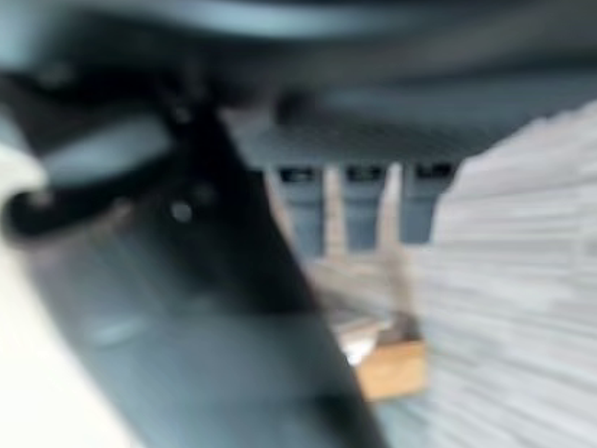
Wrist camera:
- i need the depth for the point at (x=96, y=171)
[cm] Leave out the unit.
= 7.2
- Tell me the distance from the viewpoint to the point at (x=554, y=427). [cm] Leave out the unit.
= 83.3
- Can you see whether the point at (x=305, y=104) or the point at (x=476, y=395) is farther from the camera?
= point at (x=476, y=395)
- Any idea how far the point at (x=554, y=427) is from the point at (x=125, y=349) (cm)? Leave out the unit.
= 103.2
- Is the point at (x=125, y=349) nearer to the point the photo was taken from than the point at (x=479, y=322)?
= Yes.
